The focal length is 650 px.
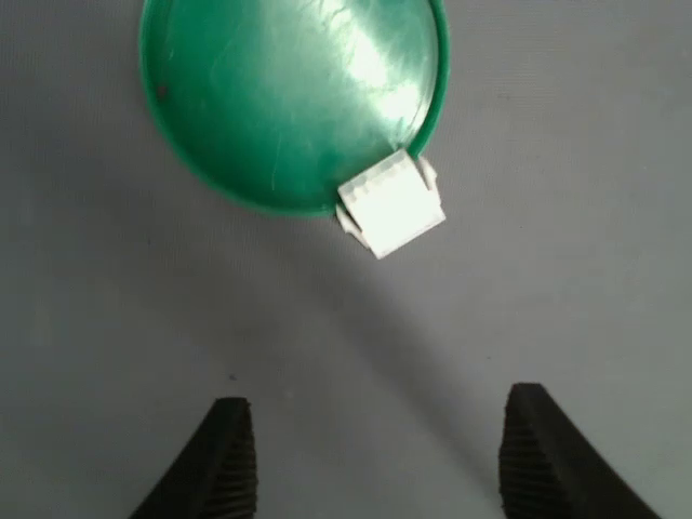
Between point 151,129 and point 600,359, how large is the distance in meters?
0.162

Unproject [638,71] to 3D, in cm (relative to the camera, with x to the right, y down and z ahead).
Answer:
(8.8, -5.7, 20.0)

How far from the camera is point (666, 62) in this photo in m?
0.200

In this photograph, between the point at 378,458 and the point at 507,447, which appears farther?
the point at 378,458

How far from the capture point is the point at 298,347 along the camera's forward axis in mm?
212

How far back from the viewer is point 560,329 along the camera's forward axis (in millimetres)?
219

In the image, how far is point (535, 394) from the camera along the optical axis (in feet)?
0.346

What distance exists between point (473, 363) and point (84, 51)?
15.2 cm

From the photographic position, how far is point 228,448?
0.314 feet

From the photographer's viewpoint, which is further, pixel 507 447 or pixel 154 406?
pixel 154 406

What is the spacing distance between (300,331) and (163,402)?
50 millimetres

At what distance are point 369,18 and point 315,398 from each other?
0.119m

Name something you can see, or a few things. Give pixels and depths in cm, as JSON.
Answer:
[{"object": "otherwise bare lid", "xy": [282, 96], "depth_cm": 18.9}, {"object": "terminal", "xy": [391, 203], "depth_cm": 18.3}]

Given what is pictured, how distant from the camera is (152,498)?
8.7 centimetres

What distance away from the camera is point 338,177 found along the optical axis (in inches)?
7.70

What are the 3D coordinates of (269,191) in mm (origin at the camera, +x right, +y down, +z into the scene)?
(-23, -20, 194)

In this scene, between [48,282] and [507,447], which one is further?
[48,282]

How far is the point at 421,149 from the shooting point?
0.644 ft
